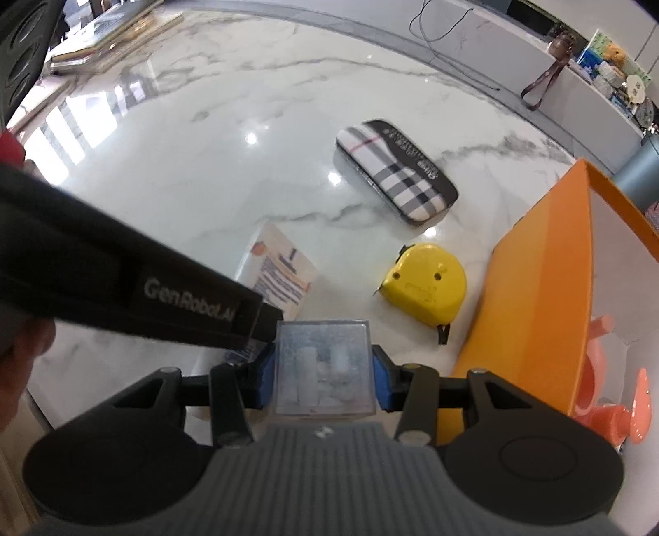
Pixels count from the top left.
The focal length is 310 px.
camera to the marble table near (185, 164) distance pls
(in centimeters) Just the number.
23.6

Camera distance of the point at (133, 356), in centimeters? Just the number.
17.3

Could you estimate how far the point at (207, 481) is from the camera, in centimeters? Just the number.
4.2

